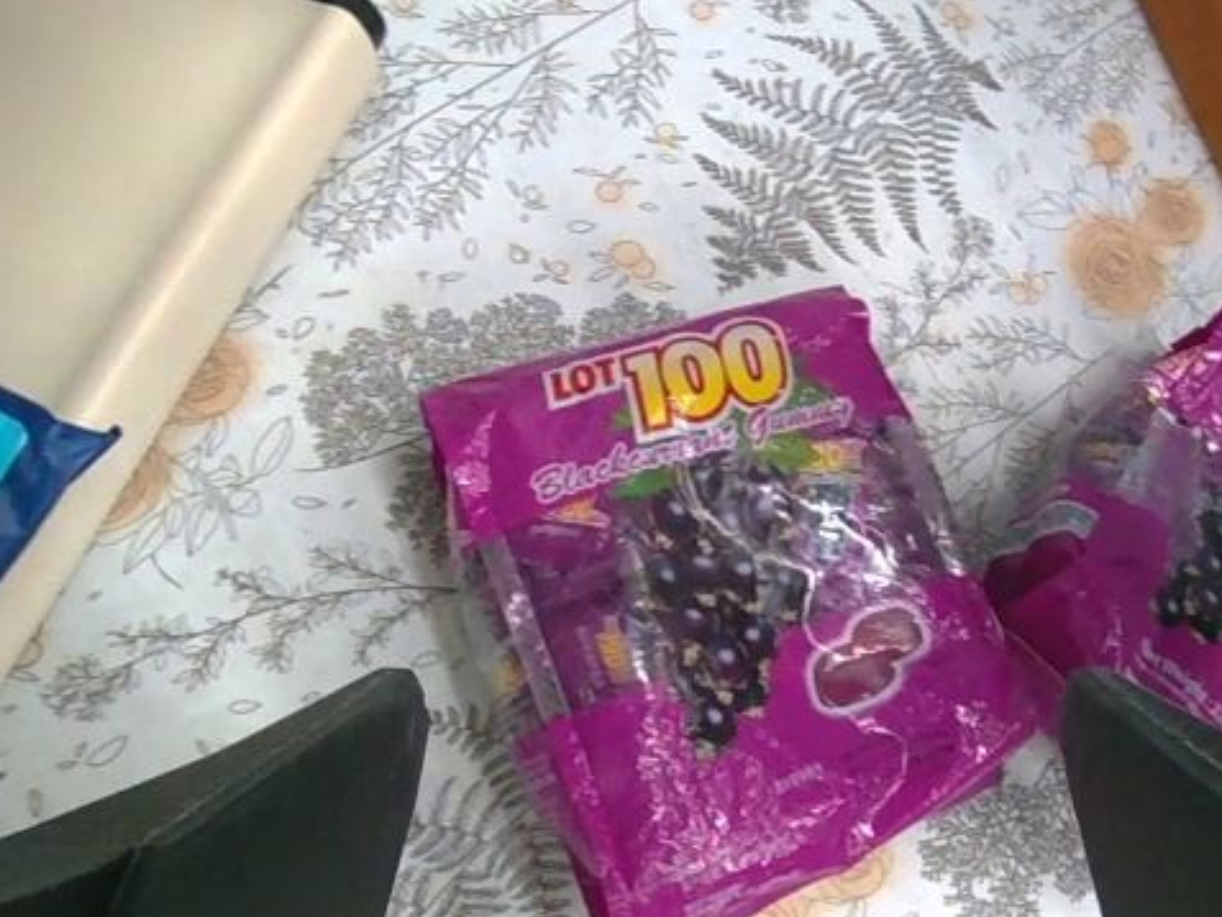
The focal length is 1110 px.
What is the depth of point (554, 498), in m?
0.283
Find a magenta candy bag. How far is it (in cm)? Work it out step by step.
Location: (746, 633)
Endpoints: (612, 347), (836, 873)
Span in the image = √((836 - 612)² + (873 - 347)²) = 572 px
True span ≈ 15.4 cm
Depth = focal length · true span / span in the image = 1110 · 15.4 / 572 = 29.9 cm
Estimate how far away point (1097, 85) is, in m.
0.457
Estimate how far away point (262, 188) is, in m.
0.324
